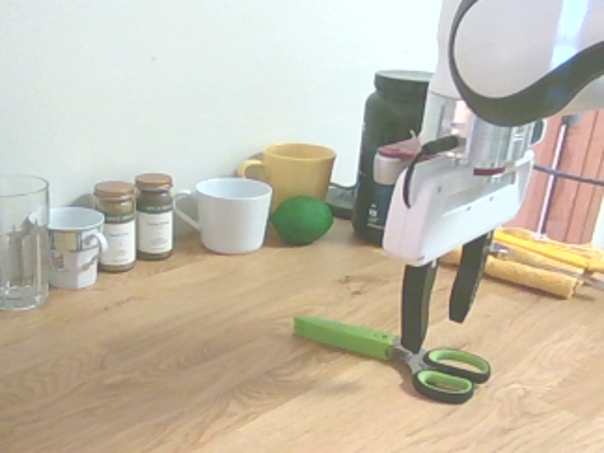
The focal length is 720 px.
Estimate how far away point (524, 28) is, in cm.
42.8
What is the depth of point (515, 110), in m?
0.46
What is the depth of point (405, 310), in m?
0.65
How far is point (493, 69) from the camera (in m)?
0.45
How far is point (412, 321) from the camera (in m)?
0.65
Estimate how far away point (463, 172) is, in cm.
58.4
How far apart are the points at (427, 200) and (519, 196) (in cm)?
18.2
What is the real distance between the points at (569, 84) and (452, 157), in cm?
16.4
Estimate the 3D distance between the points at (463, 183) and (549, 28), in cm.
18.2
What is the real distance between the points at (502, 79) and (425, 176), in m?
0.12
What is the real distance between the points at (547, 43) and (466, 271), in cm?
30.5
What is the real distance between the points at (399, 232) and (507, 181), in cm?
16.0
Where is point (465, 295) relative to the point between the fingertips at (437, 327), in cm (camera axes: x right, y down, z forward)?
3.2, -3.1, 1.4
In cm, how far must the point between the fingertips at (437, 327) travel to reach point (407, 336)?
4.8
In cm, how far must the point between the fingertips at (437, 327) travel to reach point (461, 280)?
5.4
